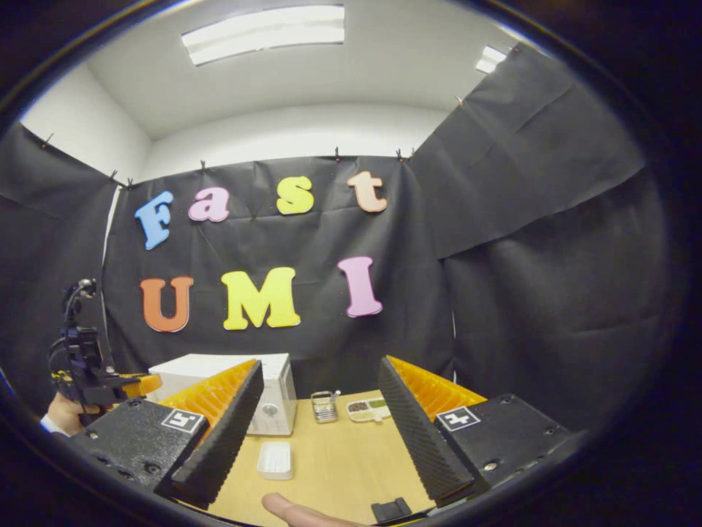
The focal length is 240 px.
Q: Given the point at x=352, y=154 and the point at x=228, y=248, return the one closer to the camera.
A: The point at x=228, y=248
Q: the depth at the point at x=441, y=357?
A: 40.2 inches
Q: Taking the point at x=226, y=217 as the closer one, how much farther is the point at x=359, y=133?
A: 31.4 inches
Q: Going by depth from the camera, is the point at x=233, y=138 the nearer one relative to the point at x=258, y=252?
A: No
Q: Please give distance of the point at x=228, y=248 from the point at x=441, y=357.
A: 48.5 inches
